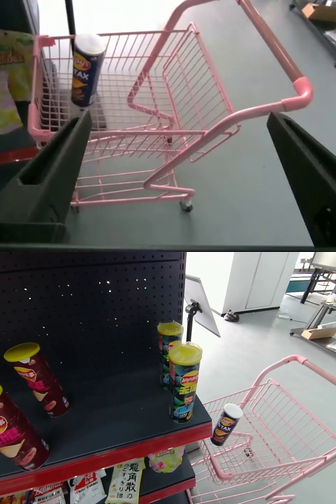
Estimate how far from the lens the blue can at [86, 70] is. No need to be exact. 0.5 metres
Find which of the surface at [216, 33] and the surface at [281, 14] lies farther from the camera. the surface at [281, 14]
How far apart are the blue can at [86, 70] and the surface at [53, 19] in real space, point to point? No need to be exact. 1.5 metres
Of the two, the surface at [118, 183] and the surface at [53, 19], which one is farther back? the surface at [53, 19]
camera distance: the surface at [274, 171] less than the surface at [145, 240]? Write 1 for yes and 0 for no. 0
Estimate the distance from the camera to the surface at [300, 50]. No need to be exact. 2.4 metres
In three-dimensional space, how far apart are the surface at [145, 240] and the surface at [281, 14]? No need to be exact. 2.8 metres
